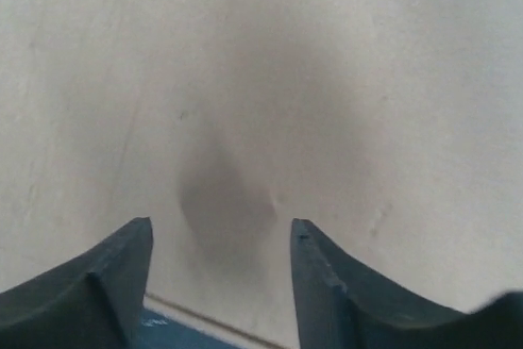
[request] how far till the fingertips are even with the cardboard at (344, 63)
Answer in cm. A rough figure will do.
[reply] Estimated 4 cm.
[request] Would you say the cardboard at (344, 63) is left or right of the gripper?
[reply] I'm going with right.
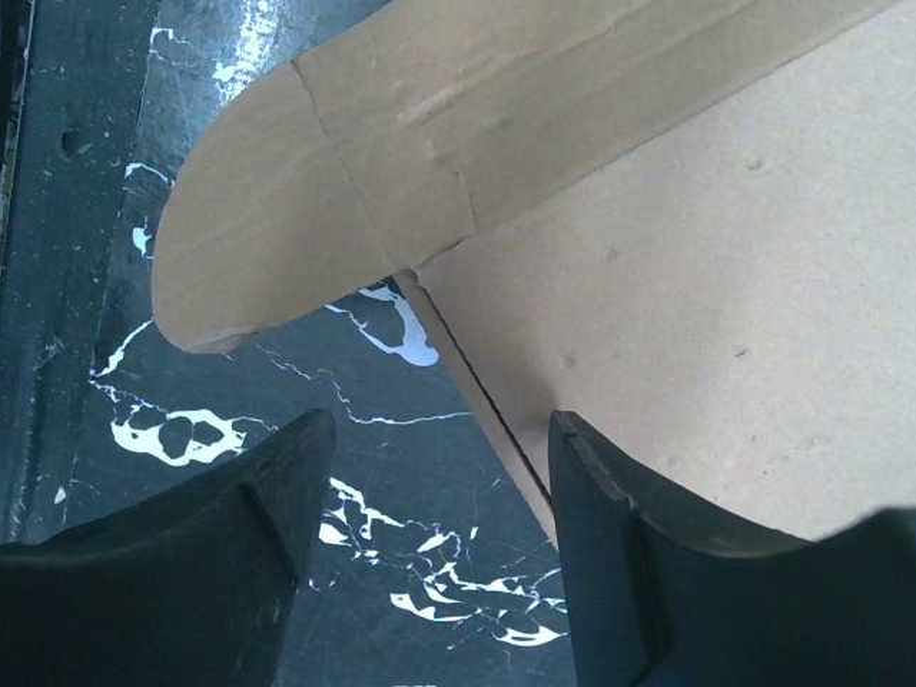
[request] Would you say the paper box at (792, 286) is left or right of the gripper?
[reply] I'm going with right.
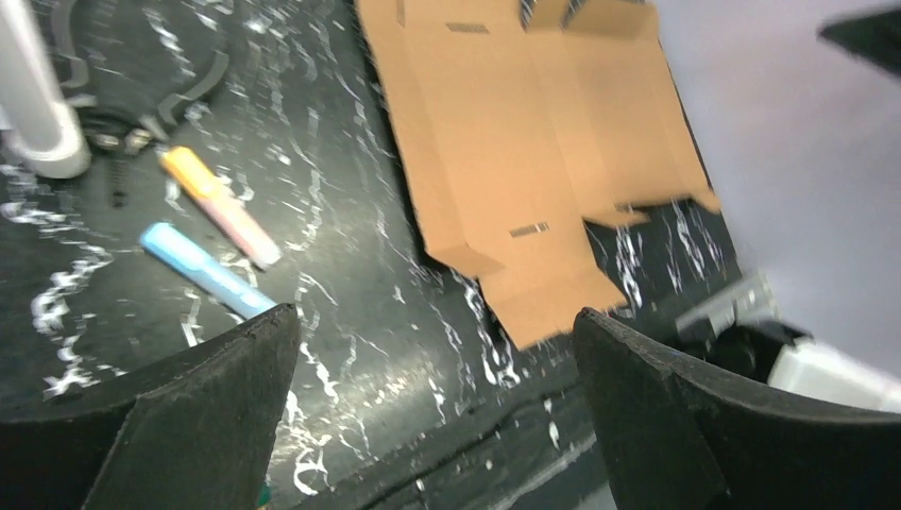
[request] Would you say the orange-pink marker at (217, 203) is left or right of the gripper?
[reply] I'm going with left.
